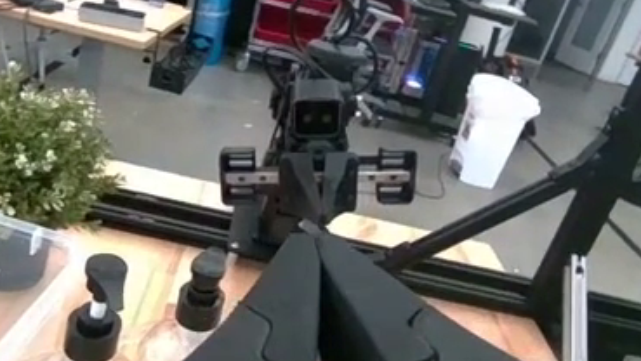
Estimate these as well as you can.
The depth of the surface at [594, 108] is 5.21 metres.
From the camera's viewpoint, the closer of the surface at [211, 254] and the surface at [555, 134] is the surface at [211, 254].
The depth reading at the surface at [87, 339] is 0.30 metres.
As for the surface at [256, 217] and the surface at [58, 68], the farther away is the surface at [58, 68].
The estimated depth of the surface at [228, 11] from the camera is 4.40 metres.
